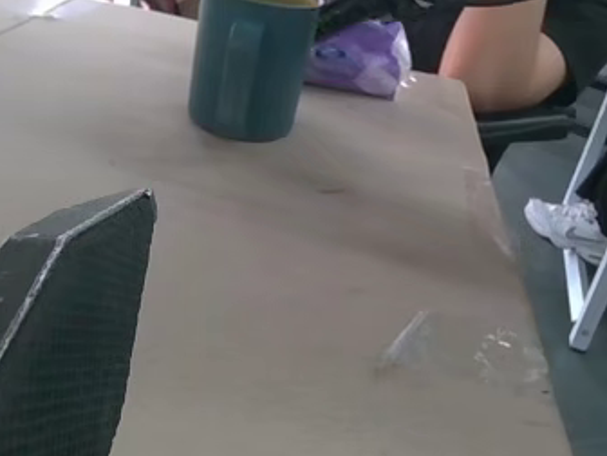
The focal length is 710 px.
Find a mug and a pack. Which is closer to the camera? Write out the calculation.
Mug: pixel (250, 55), depth ≈ 42.8 cm
Pack: pixel (369, 58), depth ≈ 58.9 cm
Comparison: 42.8 < 58.9
Closer: mug
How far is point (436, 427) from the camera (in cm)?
26.6
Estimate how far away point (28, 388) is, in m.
0.063
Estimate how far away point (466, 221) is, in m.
0.426
